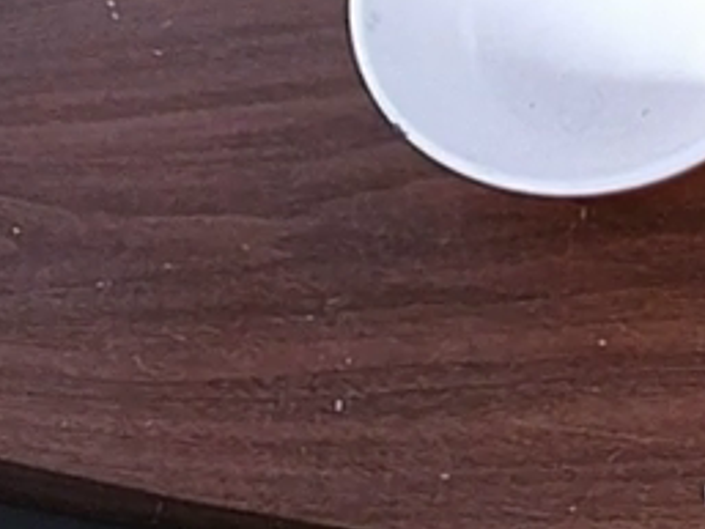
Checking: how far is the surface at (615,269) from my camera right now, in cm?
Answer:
I'd estimate 24.5 centimetres.
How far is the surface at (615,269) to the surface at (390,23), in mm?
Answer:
It comes to 89 millimetres.
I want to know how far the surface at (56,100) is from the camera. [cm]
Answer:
It's 34.2 centimetres away.
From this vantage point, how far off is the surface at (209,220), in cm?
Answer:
Approximately 30.0 centimetres.
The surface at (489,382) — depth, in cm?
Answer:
The depth is 25.1 centimetres.
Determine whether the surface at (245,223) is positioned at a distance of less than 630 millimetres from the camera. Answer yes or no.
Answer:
yes
